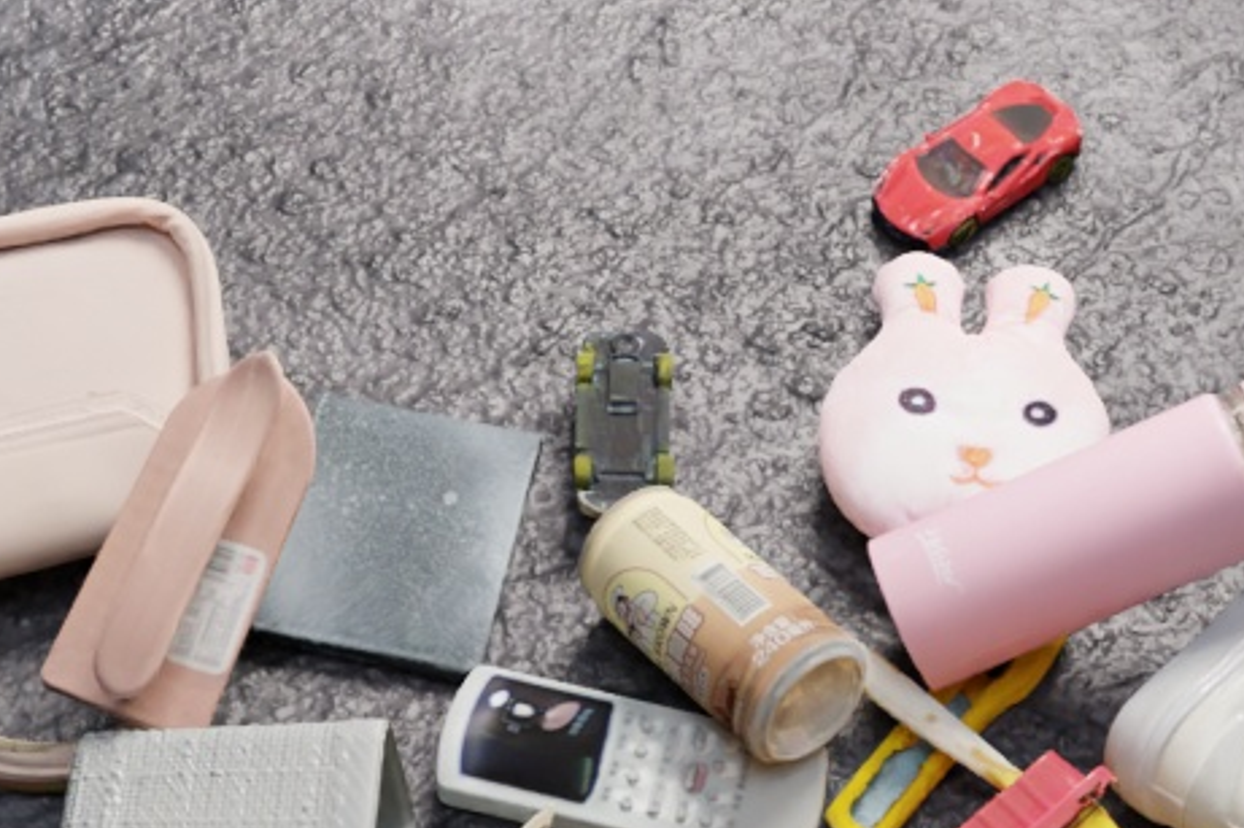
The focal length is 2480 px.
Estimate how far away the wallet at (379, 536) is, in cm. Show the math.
Endpoints: (430, 412), (366, 657)
True size ~ 10.4 cm
Size in pixels = sqrt((430 - 366)**2 + (657 - 412)**2) = 253 px
Depth = focal length * true size / size in pixels = 2480 * 10.4 / 253 = 101.9 cm
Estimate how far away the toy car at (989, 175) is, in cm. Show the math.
Endpoints: (887, 228), (1068, 104)
True size ~ 9.9 cm
Size in pixels = sqrt((1068 - 887)**2 + (228 - 104)**2) = 219 px
Depth = focal length * true size / size in pixels = 2480 * 9.9 / 219 = 112.1 cm
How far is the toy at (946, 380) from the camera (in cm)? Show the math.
Endpoints: (818, 423), (1112, 423)
True size ~ 12.4 cm
Size in pixels = 1112 - 818 = 294 px
Depth = focal length * true size / size in pixels = 2480 * 12.4 / 294 = 104.6 cm
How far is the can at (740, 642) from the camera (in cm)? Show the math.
Endpoints: (604, 512), (838, 733)
True size ~ 12.5 cm
Size in pixels = sqrt((838 - 604)**2 + (733 - 512)**2) = 322 px
Depth = focal length * true size / size in pixels = 2480 * 12.5 / 322 = 96.3 cm
